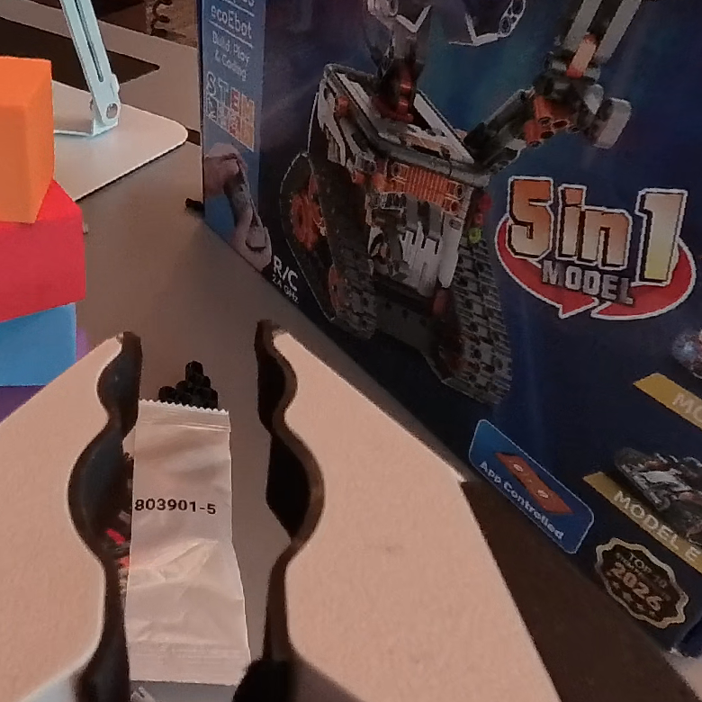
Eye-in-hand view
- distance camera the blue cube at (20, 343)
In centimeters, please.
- It's roughly 16.5 cm from the lens.
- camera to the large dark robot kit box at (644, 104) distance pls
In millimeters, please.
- Around 203 mm.
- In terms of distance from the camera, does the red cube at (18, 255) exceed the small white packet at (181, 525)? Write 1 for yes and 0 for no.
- 0
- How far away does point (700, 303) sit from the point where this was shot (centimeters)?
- Depth: 20.8 cm.
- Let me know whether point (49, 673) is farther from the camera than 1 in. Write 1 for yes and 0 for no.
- 1
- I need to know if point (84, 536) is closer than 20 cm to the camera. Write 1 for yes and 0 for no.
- 1
